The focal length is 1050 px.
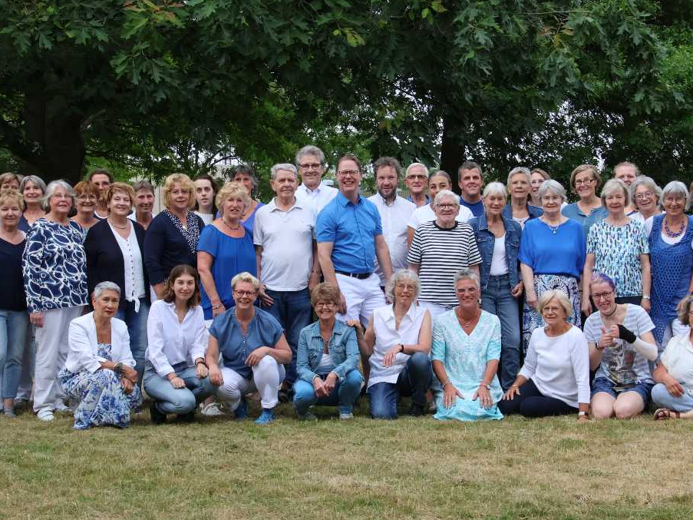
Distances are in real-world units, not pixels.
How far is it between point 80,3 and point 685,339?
7.40m

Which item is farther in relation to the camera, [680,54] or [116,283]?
[680,54]

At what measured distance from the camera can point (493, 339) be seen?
781 centimetres

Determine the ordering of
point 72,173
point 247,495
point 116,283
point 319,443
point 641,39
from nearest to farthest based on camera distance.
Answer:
point 247,495 < point 319,443 < point 116,283 < point 641,39 < point 72,173

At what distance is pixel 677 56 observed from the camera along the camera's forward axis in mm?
16261

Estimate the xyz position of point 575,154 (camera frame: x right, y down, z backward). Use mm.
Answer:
(3854, -1766, -17548)

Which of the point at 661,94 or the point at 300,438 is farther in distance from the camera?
the point at 661,94

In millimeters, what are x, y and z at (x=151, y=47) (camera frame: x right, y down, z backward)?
(-2031, -2217, -11016)

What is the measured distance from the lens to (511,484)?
5.46 m

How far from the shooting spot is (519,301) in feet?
27.2

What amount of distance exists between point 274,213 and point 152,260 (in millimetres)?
1021

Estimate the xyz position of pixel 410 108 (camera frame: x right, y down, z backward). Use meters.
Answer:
(0.82, -1.93, -13.40)

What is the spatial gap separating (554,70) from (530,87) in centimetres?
145

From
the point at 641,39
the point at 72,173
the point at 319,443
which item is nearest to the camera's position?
the point at 319,443

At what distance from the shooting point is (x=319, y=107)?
45.3 ft

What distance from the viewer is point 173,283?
7814 millimetres

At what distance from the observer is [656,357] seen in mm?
7648

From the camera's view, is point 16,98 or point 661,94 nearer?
point 661,94

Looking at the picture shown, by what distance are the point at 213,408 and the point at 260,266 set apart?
3.80ft

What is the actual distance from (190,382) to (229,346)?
1.28ft

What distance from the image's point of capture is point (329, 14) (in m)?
11.3

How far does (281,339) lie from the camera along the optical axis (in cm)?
780

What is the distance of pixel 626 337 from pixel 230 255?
9.94 ft
